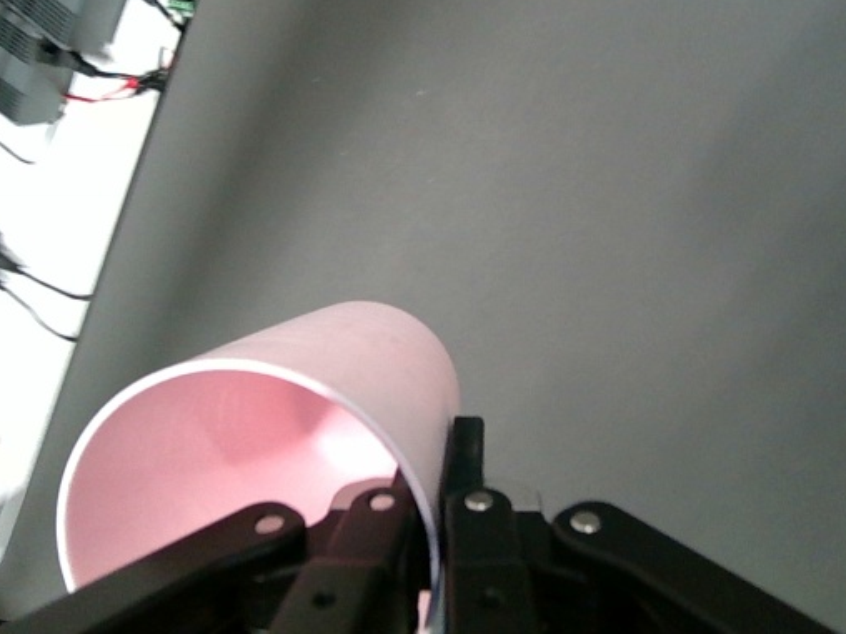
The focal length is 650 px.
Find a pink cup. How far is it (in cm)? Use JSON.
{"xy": [335, 396], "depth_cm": 11.5}
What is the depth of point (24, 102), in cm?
66.8
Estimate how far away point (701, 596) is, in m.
0.09
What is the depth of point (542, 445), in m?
0.64
